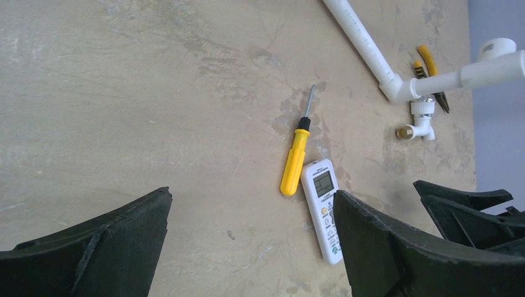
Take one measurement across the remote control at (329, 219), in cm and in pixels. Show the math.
Actual size: about 13.1 cm
Edge pixels: (313, 162), (341, 258)
Size in pixels = sqrt((341 - 313)^2 + (258 - 162)^2) = 100 px
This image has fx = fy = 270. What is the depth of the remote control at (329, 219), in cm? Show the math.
Depth = focal length * actual size / size in pixels = 270 * 13.1 / 100 = 35.4 cm
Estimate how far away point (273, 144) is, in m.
0.319
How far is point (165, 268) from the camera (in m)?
0.243
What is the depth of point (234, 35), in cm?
29.9
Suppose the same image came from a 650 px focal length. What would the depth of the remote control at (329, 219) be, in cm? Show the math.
Depth = focal length * actual size / size in pixels = 650 * 13.1 / 100 = 85.2 cm
